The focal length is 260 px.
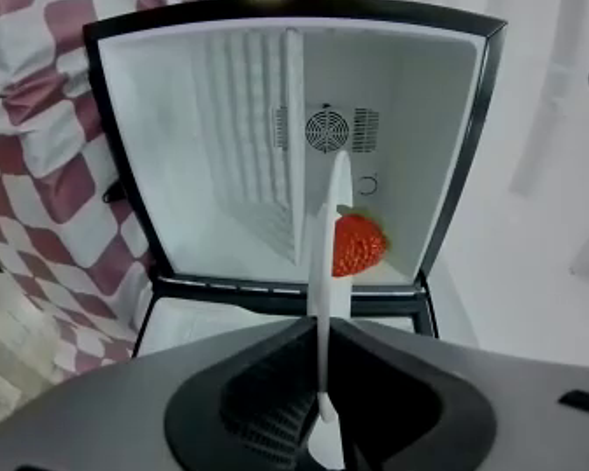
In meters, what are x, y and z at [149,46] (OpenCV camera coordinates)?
(-0.203, -0.245, 0.281)

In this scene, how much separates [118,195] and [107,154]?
0.196ft

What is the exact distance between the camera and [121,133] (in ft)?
0.954

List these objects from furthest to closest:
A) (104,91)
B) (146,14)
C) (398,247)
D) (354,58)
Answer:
(398,247)
(354,58)
(104,91)
(146,14)

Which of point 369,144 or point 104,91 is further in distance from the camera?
point 369,144

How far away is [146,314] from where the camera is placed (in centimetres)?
39.5

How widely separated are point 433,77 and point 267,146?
1.052ft

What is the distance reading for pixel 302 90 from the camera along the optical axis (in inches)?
15.79

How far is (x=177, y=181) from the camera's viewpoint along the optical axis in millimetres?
423

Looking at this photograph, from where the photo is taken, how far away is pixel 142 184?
34.3cm

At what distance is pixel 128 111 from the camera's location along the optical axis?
288 mm

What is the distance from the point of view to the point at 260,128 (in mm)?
468

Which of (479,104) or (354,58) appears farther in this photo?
(354,58)

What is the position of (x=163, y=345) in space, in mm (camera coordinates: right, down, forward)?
(-182, 157, 351)

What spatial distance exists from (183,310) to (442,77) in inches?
18.44

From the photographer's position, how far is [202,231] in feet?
1.677

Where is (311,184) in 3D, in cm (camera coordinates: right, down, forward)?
(3.4, -10.5, 53.9)

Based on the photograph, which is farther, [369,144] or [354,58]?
[369,144]

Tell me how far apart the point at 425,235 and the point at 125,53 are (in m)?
0.456

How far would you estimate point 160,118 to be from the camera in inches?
13.74

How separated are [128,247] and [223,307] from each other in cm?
18.0

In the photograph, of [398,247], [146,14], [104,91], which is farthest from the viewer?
[398,247]

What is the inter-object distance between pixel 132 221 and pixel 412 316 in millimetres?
457
